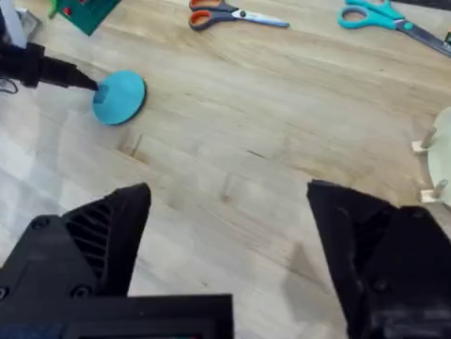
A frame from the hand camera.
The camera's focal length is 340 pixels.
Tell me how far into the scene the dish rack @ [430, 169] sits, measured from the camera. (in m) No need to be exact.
~0.45m
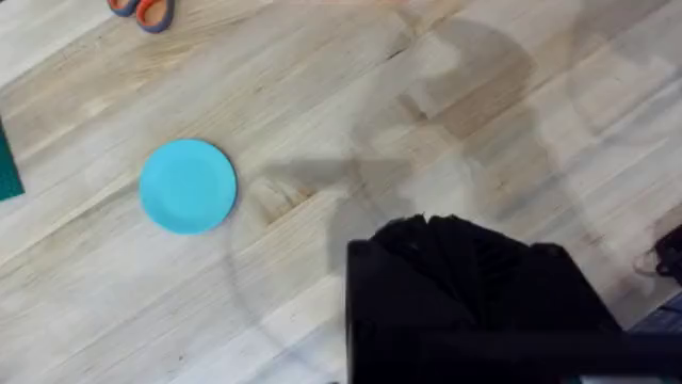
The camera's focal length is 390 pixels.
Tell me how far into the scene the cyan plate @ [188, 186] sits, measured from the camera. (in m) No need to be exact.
~0.47m
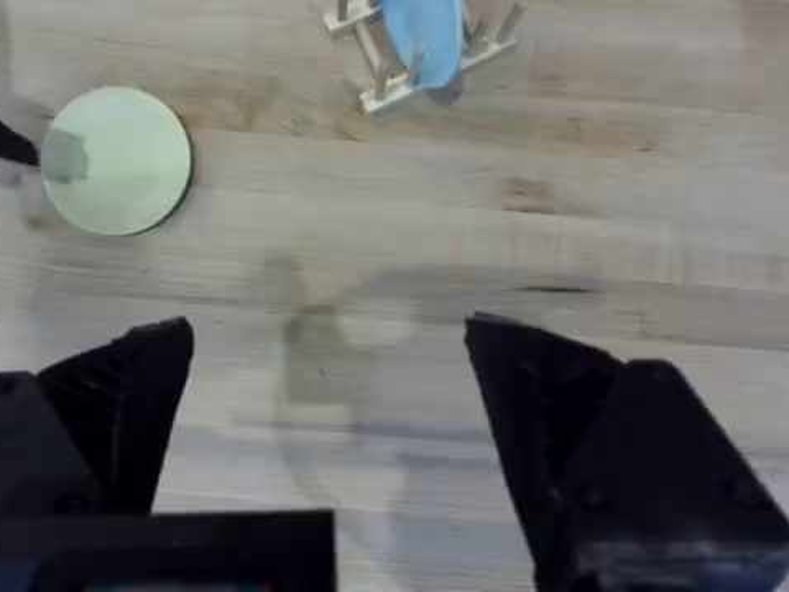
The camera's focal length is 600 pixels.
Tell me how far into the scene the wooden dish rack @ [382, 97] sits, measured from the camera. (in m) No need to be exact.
~0.45m
